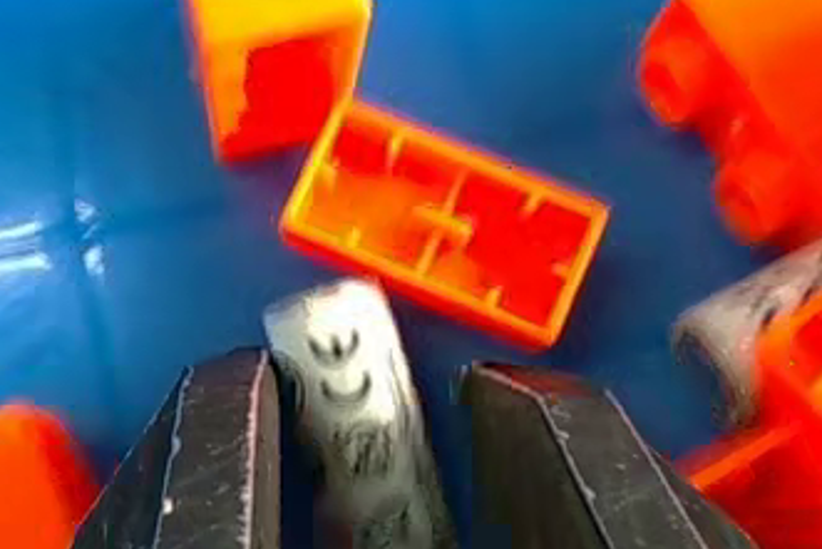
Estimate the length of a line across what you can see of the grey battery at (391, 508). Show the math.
Actual size: about 1.3 cm
Edge pixels: (327, 528), (441, 493)
Apparent size = sqrt((441 - 327)^2 + (528 - 493)^2) = 119 px
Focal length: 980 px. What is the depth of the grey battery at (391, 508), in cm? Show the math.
Depth = focal length * actual size / apparent size = 980 * 1.3 / 119 = 10.7 cm
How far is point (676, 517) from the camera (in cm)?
7.7
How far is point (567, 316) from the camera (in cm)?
11.0
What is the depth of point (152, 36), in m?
0.12
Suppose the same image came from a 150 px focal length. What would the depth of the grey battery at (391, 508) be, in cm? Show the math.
Depth = focal length * actual size / apparent size = 150 * 1.3 / 119 = 1.6 cm
